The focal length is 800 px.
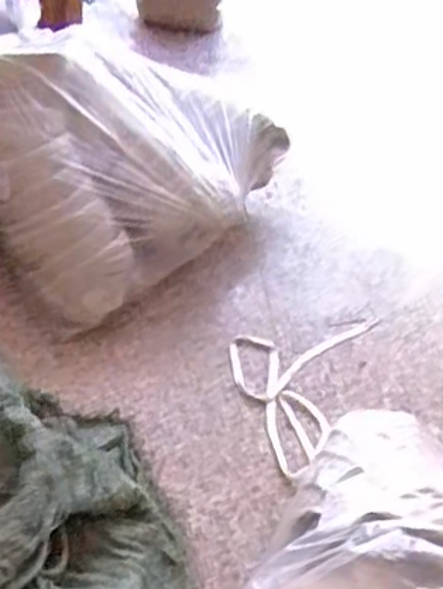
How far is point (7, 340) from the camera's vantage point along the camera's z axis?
108.6 cm

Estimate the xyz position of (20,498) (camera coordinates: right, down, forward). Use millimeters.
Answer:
(-198, 201, 763)

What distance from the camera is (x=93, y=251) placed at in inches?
41.37

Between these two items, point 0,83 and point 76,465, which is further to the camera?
point 0,83

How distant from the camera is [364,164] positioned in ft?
5.10

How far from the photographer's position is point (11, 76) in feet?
3.48

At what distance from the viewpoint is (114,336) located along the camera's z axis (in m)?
1.11

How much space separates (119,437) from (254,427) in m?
0.18

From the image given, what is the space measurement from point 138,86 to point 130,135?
4.29 inches

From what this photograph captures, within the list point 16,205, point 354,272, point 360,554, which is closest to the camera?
point 360,554

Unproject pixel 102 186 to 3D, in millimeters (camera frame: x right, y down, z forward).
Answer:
(-164, -147, 1106)

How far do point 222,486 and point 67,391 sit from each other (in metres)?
0.24

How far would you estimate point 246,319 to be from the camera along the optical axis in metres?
1.18

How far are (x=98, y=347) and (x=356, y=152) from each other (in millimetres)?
734

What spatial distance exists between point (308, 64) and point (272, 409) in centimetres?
96.1

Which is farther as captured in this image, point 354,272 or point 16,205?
point 354,272

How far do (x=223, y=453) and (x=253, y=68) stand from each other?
984 millimetres

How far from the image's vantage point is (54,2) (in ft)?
4.84

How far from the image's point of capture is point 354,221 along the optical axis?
4.618 feet

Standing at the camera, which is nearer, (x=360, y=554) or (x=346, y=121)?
(x=360, y=554)

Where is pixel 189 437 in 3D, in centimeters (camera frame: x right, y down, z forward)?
(-4.0, 18.2, 100.4)

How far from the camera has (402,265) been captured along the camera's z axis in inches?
52.34

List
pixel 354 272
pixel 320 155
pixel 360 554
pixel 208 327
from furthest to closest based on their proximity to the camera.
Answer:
pixel 320 155 → pixel 354 272 → pixel 208 327 → pixel 360 554
